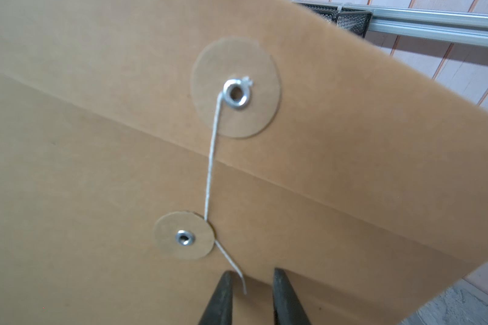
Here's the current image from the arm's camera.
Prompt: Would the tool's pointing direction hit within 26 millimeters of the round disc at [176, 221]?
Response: Nope.

